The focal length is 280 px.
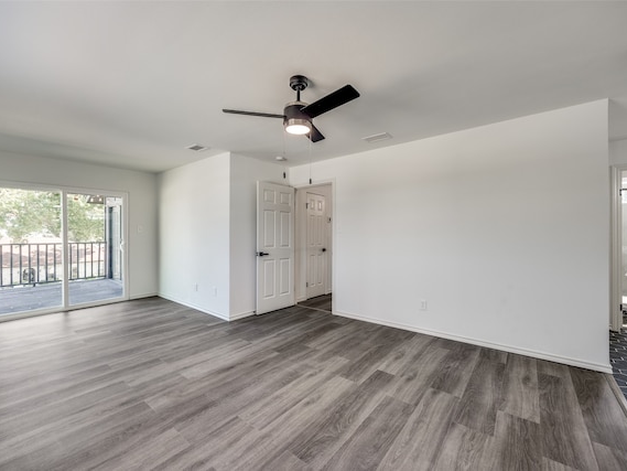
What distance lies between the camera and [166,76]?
2208 millimetres

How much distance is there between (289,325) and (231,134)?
2717 mm

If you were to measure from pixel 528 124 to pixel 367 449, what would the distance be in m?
3.44

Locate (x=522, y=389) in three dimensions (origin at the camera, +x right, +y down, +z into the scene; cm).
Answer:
(178, 131, 243)

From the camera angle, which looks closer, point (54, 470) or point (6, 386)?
point (54, 470)

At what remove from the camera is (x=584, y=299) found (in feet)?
9.16

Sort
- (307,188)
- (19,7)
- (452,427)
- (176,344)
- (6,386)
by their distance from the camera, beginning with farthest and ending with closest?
1. (307,188)
2. (176,344)
3. (6,386)
4. (452,427)
5. (19,7)

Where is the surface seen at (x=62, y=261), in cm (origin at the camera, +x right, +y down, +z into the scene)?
(-426, 44, 463)

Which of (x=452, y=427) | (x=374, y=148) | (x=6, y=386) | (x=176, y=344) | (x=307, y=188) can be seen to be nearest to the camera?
(x=452, y=427)

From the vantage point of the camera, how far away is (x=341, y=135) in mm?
3529

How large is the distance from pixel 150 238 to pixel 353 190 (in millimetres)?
4341

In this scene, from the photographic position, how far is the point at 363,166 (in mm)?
4302

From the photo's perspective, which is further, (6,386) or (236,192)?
(236,192)

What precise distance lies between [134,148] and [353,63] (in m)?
3.54

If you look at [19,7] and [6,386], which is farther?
[6,386]

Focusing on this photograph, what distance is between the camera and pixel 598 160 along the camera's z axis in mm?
2746

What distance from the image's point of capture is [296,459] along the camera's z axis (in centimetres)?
168

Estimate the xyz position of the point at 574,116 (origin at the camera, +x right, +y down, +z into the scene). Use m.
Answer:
(2.57, -1.18, 2.84)

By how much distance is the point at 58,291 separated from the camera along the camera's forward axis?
15.4 ft

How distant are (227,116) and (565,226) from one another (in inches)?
143

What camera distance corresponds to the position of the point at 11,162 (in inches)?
165

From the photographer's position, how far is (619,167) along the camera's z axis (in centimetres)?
382

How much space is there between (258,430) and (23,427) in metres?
1.64
